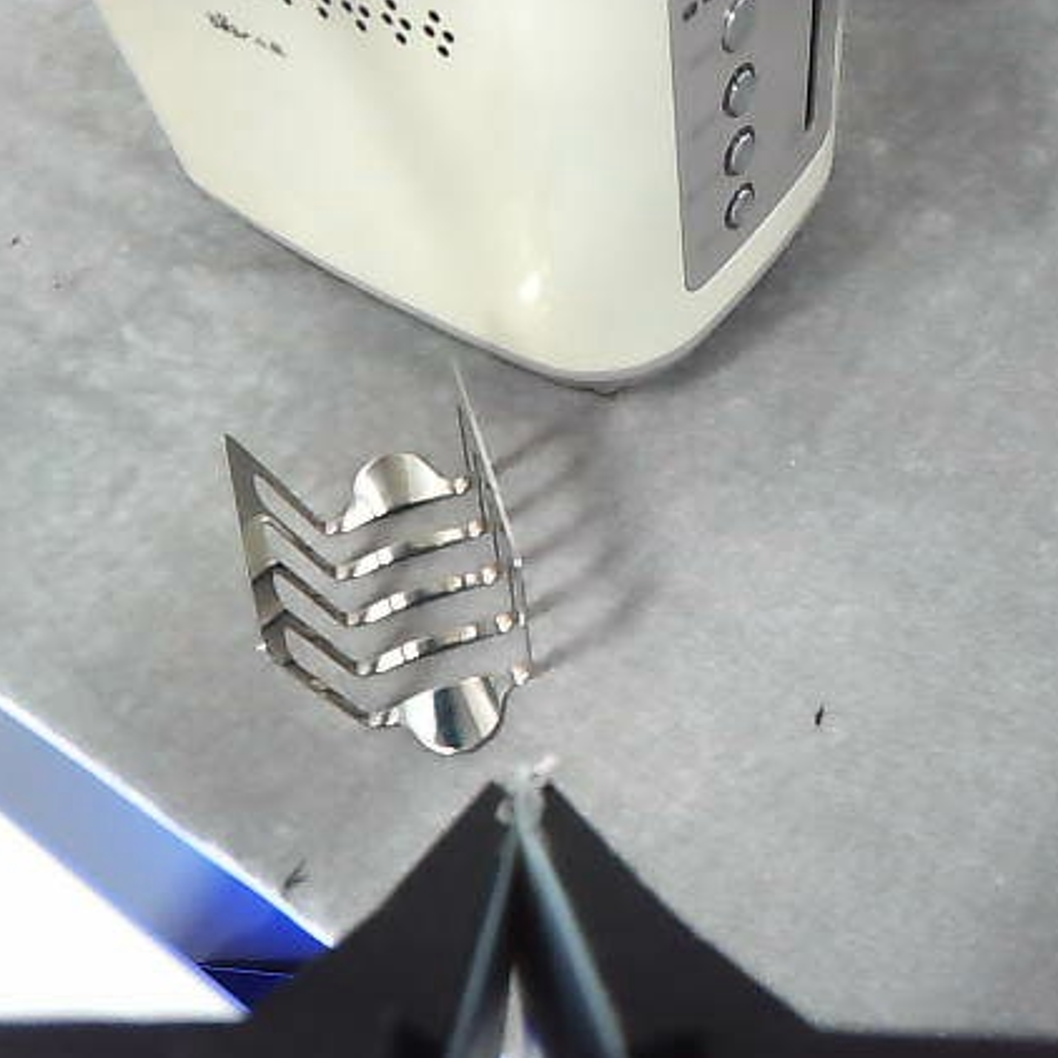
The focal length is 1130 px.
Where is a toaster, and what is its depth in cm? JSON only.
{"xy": [560, 176], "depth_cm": 30.3}
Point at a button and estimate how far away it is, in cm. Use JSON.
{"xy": [740, 91], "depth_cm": 31.0}
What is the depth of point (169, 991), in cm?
32.6
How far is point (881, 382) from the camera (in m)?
0.38
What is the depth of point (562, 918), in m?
0.10
